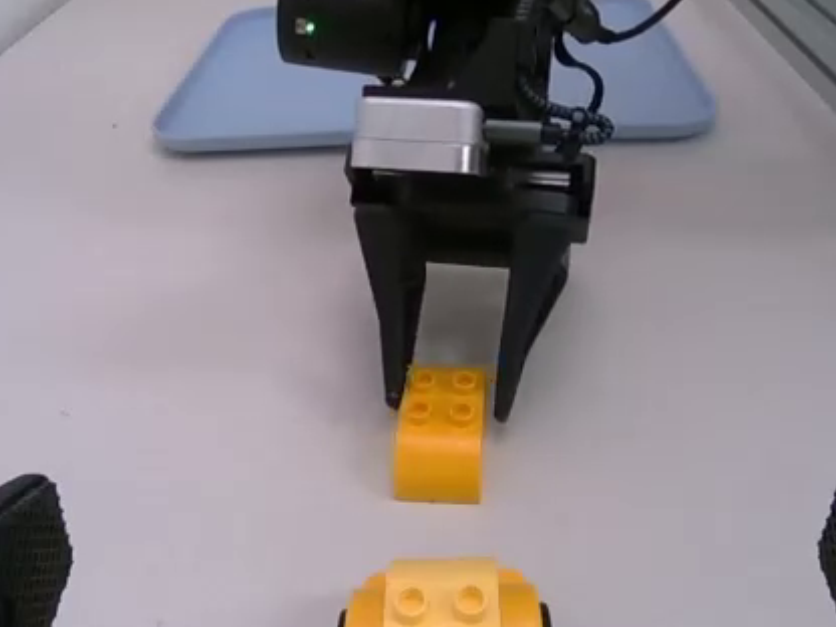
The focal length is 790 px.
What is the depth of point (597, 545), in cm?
27.1
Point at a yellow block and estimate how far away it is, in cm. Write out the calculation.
Pixel: (447, 402)
Edge pixels: (436, 500), (444, 368)
Apparent size = sqrt((444 - 436)^2 + (500 - 368)^2) = 132 px
True size: about 5.1 cm
Depth = focal length * true size / apparent size = 790 * 5.1 / 132 = 30.5 cm
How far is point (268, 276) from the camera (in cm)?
40.6
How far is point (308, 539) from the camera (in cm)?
27.6
